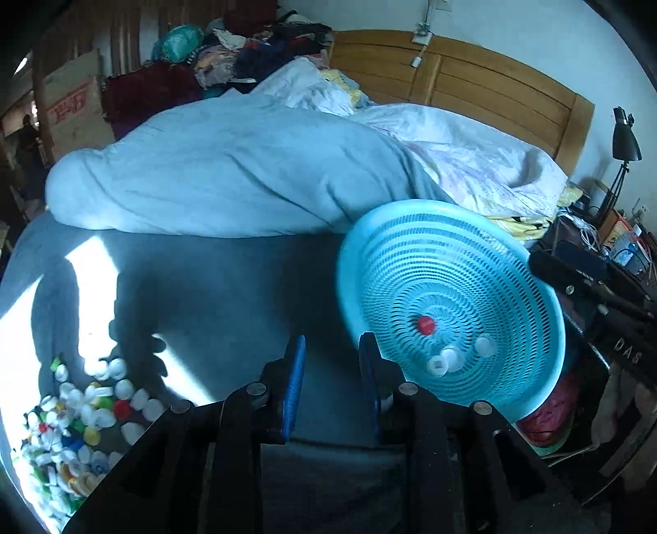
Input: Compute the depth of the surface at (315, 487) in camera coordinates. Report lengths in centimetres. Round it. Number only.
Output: 22
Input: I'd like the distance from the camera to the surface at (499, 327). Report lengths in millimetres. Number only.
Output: 365
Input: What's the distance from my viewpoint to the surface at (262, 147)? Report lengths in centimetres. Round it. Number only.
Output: 55
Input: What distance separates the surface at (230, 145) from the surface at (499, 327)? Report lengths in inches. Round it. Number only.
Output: 31
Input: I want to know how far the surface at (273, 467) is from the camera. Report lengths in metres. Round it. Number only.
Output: 0.23
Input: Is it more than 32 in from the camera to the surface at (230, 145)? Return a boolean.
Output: false
